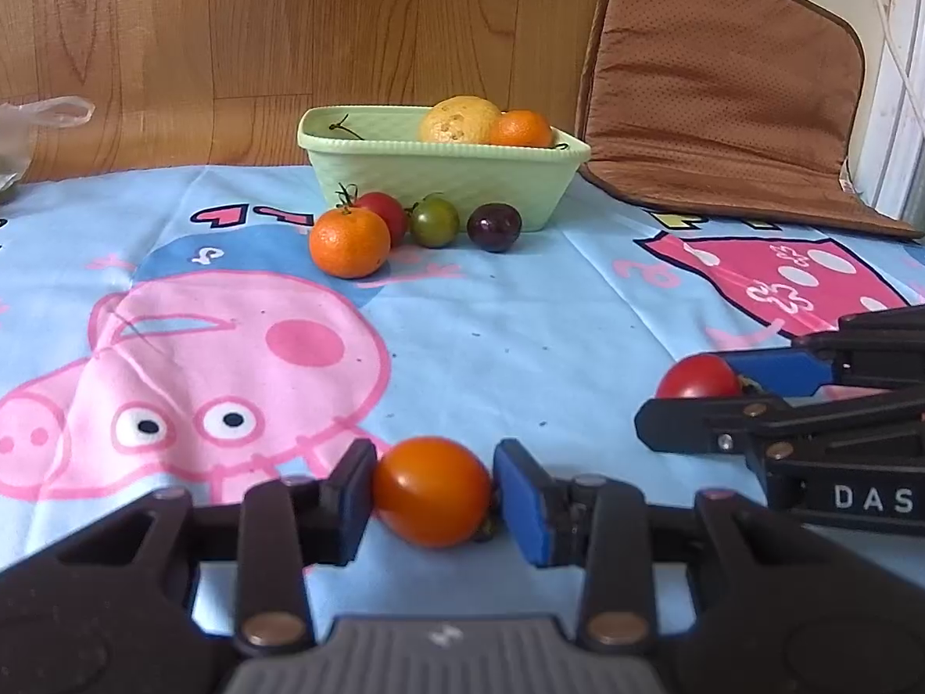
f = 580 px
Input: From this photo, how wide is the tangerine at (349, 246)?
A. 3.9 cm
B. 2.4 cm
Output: A. 3.9 cm
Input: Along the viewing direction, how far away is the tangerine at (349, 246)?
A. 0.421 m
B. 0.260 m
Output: B. 0.260 m
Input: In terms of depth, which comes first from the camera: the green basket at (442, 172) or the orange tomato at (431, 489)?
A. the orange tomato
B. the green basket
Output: A. the orange tomato
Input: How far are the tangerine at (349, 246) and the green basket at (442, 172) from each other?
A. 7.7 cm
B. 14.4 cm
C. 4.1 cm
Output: A. 7.7 cm
